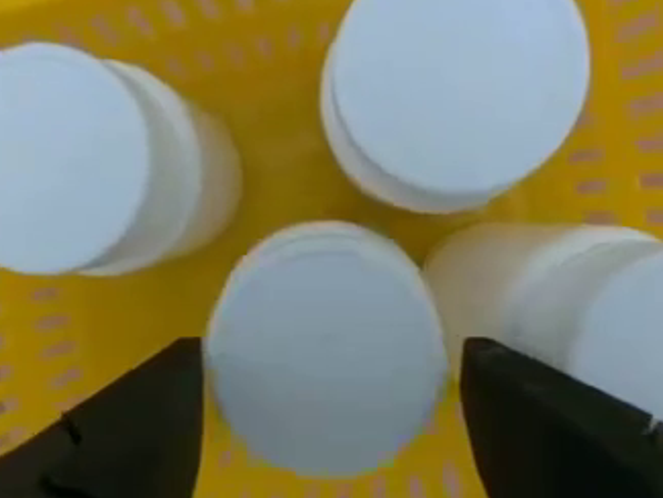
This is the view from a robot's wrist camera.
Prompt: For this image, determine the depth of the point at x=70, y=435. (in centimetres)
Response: 6.8 cm

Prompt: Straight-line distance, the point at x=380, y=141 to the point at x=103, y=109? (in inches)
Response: 1.5 in

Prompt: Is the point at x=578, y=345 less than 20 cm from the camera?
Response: yes

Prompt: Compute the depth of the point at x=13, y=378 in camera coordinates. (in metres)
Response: 0.137 m

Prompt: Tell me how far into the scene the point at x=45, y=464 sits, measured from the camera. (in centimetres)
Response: 6.1 cm

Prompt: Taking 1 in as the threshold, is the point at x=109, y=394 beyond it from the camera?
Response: yes

